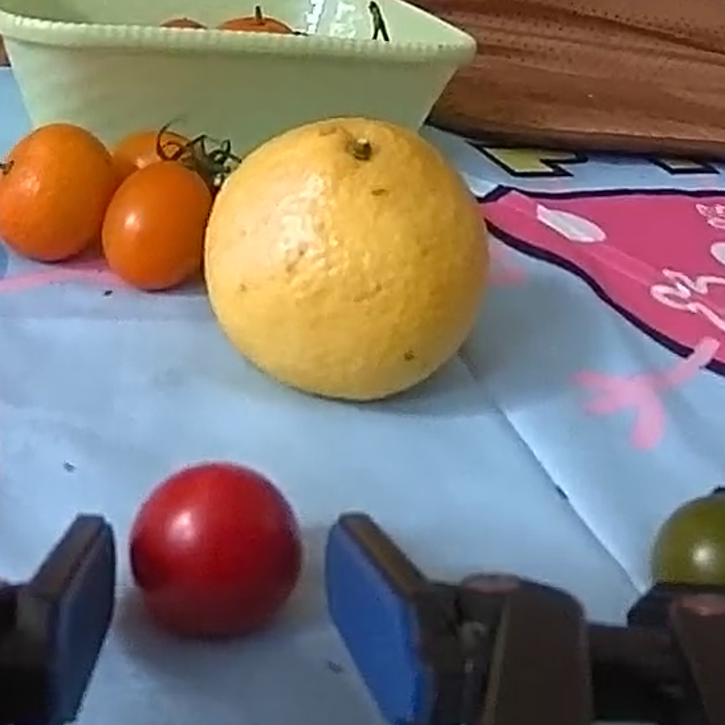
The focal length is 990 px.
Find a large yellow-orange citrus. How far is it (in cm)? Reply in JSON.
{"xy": [347, 257], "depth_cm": 20.3}
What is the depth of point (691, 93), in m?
0.517
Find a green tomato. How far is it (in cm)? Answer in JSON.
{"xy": [719, 546], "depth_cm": 16.1}
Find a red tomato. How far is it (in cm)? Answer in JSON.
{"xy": [215, 549], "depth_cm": 14.8}
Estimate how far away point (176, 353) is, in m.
0.234
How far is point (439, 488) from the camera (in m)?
0.202
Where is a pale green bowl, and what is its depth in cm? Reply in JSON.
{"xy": [212, 69], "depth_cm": 30.0}
